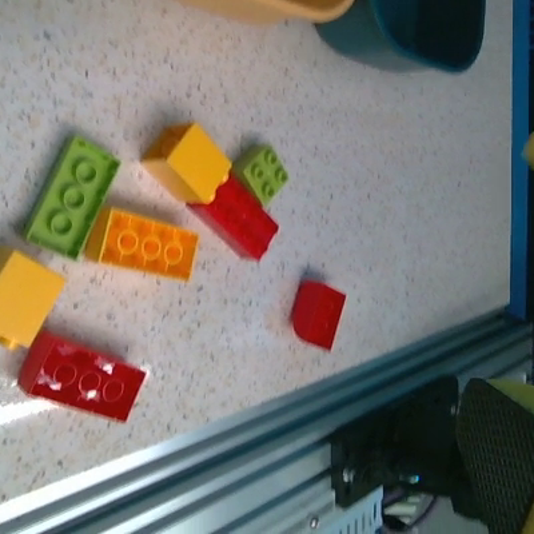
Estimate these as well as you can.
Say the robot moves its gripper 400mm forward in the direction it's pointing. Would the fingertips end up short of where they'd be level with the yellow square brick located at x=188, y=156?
No

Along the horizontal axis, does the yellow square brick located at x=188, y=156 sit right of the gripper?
No

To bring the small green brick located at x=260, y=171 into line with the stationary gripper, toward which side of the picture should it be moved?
Left

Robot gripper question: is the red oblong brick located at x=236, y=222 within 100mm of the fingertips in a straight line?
No

